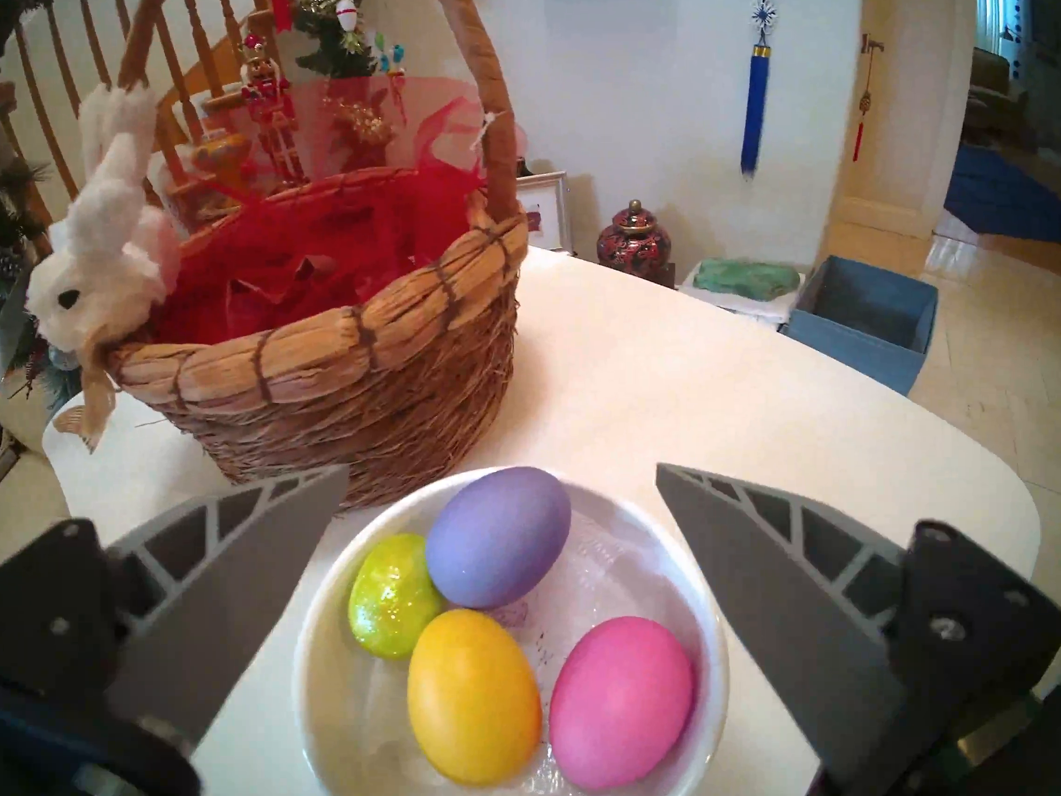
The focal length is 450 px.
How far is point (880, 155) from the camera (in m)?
1.825
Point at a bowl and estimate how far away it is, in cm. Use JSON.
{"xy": [363, 756], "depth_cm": 13.2}
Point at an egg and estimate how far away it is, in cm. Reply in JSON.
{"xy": [500, 534], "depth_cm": 14.2}
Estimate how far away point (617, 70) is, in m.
1.237
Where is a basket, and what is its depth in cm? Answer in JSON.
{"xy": [388, 386], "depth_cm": 19.2}
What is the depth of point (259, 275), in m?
0.257
